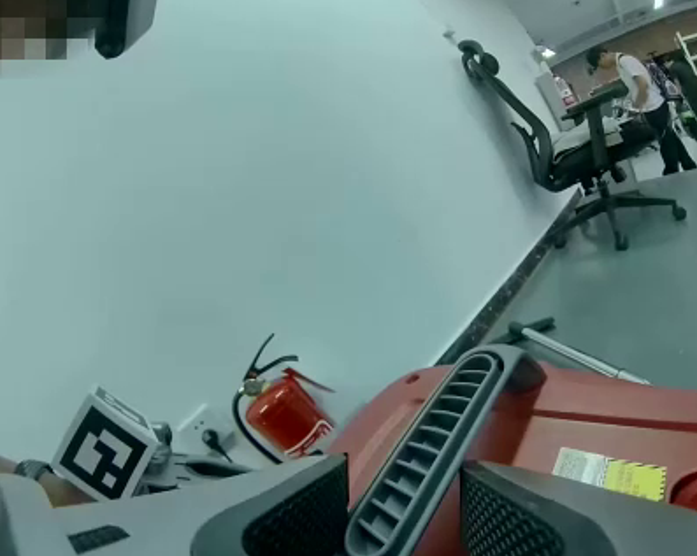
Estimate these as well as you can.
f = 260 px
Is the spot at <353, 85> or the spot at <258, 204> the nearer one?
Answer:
the spot at <258, 204>
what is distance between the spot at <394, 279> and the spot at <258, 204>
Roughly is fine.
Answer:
415 millimeters
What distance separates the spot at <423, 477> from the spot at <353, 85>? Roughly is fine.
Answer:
1054 millimeters
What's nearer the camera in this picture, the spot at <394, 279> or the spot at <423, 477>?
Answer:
the spot at <423, 477>
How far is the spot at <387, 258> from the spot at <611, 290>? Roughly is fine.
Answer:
796 millimeters
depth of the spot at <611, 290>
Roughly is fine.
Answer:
647 millimeters
